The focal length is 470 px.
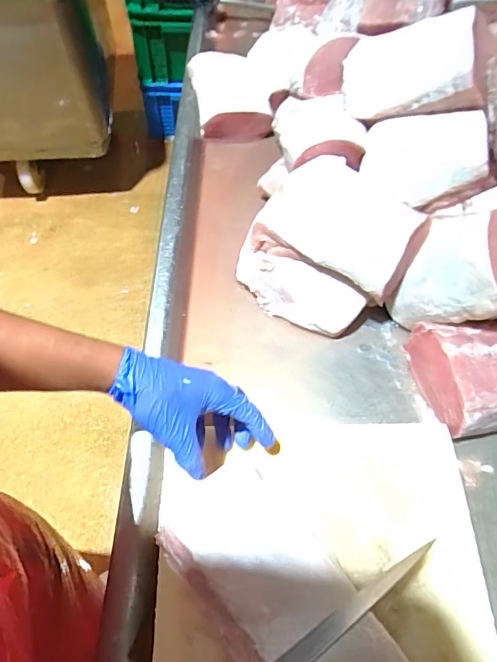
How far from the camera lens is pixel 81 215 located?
1.731 m

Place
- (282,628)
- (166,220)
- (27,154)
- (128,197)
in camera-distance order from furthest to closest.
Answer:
1. (128,197)
2. (27,154)
3. (166,220)
4. (282,628)

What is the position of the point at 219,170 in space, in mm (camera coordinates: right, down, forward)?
(-45, -247, 715)

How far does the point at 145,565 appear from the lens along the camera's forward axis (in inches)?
17.71

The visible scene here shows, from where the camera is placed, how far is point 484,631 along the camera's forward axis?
17.11 inches

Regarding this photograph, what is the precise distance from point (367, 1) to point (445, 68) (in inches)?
12.28

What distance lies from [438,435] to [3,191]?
1.808m

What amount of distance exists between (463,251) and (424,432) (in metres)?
0.199

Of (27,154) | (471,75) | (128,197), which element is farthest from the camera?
(128,197)

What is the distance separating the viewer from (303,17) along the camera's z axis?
0.828 meters

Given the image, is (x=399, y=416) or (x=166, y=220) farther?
(x=166, y=220)

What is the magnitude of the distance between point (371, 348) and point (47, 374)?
1.239ft

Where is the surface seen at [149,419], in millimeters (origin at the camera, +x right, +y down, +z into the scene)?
(-83, 74, 388)

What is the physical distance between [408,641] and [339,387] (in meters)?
0.252

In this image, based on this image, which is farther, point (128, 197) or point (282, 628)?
point (128, 197)

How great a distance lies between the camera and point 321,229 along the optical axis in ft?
1.934

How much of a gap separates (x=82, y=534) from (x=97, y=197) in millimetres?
1192

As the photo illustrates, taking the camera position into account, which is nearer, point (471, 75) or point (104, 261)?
point (471, 75)

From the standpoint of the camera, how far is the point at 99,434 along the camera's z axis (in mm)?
1357

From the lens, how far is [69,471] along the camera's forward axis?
130.4cm

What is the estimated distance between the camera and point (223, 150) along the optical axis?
741mm

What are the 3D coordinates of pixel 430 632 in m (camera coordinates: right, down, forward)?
(0.163, 0.271, 0.427)

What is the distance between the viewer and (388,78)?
1.925 feet
